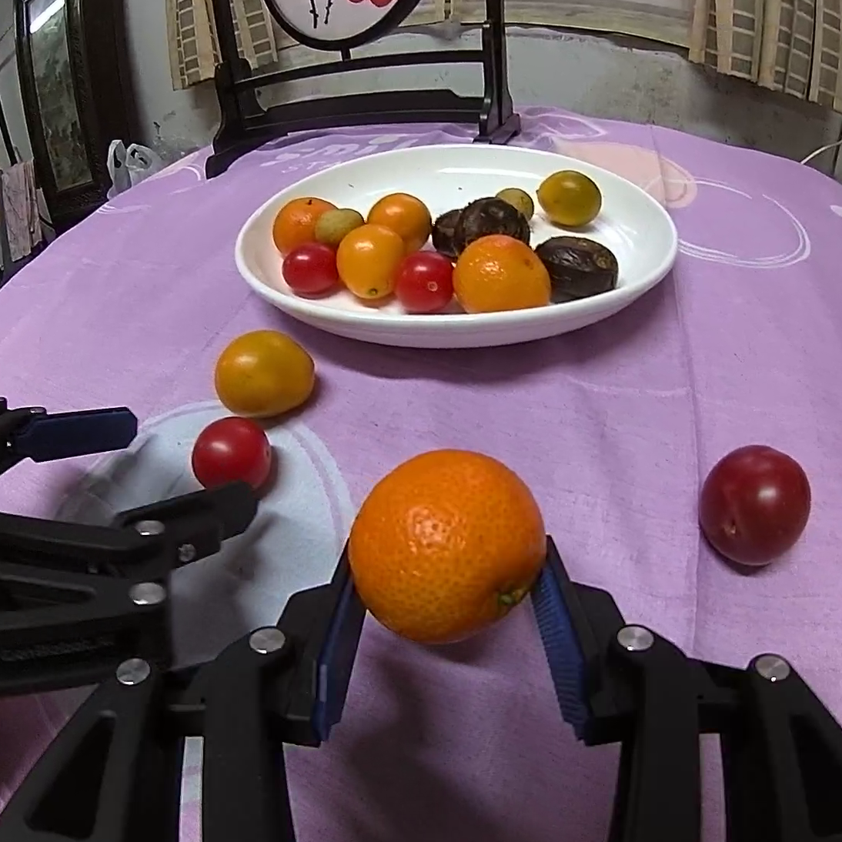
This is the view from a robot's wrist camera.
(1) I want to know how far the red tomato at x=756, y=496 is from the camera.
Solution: The camera is 12.1 centimetres from the red tomato at x=756, y=496.
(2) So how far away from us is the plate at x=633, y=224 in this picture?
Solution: About 26.4 centimetres.
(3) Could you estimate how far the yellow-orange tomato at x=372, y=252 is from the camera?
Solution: That's 21.3 centimetres.
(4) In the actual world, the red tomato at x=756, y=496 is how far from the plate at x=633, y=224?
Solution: That's roughly 20.8 centimetres.
